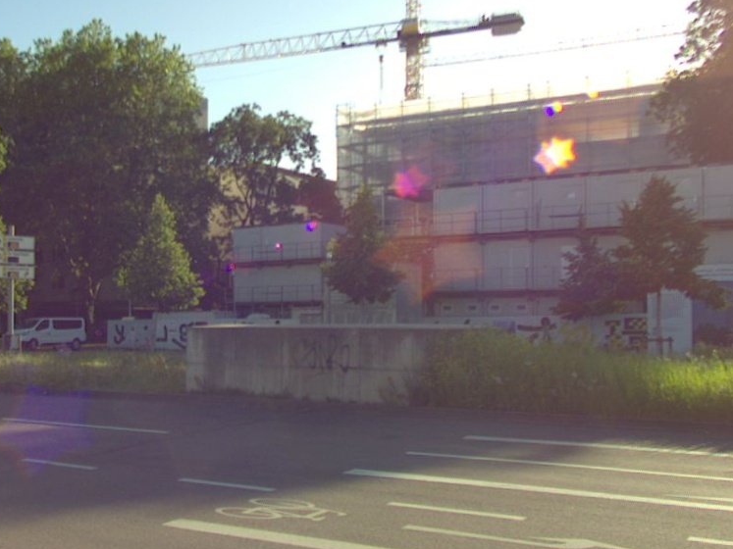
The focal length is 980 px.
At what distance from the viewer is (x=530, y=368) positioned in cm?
1381

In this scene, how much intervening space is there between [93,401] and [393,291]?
63.6 ft

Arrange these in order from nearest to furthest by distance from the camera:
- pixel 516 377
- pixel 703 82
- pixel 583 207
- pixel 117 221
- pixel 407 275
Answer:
pixel 516 377 → pixel 407 275 → pixel 583 207 → pixel 703 82 → pixel 117 221

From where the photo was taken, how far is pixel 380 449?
33.3 feet

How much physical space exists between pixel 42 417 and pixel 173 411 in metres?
1.88

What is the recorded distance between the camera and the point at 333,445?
411 inches

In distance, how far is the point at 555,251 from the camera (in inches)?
2020

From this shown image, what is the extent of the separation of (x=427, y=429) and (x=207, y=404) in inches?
164

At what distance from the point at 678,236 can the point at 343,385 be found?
16877 millimetres

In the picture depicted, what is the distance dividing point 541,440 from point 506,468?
1.80m

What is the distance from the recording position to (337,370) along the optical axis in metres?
14.5

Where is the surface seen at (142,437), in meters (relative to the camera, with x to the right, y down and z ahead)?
(-2.49, 1.79, 10.77)

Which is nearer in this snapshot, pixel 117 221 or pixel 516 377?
pixel 516 377

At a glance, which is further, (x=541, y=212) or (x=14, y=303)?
(x=541, y=212)

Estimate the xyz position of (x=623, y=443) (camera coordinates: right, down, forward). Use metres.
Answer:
(2.49, 1.67, 10.74)

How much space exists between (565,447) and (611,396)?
2.72m

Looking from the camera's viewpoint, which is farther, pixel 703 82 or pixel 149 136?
pixel 149 136

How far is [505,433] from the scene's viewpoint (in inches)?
451

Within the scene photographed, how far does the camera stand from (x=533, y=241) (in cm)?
5166

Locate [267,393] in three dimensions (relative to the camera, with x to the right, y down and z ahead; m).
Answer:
(-1.50, 1.76, 14.88)

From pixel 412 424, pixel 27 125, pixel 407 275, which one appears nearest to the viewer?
pixel 412 424

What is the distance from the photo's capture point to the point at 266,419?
41.8 ft

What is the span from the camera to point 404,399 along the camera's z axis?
14.0 metres
